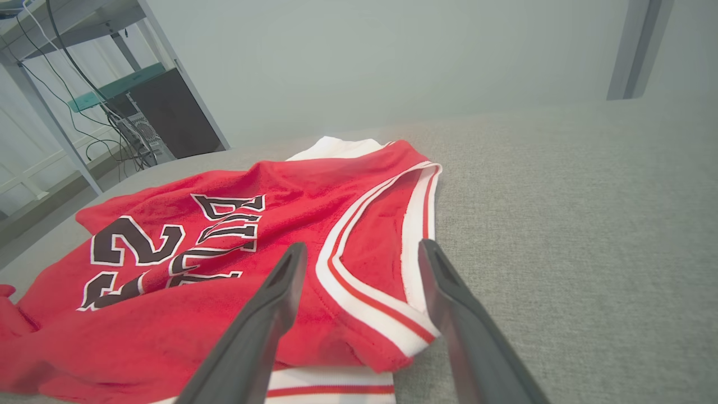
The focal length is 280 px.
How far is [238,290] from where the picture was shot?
15.9 cm

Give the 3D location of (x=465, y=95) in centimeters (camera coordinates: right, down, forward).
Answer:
(22.0, -26.4, 55.5)

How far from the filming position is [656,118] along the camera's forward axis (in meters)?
0.225

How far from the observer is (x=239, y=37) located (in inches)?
23.89

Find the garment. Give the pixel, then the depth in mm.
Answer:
[224,252], 202 mm

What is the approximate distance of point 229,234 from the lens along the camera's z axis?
20.4 centimetres

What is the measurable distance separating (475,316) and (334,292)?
3.19 inches

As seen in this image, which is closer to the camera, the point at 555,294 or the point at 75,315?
the point at 555,294

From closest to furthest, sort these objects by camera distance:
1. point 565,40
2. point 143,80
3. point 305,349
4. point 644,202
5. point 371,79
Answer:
point 305,349
point 644,202
point 565,40
point 371,79
point 143,80

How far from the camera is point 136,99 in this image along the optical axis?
42.27 inches

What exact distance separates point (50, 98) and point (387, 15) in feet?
5.895

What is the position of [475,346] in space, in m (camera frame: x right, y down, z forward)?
(0.029, 0.029, 0.066)

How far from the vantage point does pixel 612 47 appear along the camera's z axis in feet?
1.438

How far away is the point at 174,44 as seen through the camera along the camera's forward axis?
2.168ft

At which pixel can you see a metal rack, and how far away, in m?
(64, 136), 1.113 m

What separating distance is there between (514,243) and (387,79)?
527mm

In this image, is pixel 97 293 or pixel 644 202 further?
pixel 97 293

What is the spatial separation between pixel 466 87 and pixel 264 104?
0.486m

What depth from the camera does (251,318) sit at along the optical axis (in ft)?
0.235
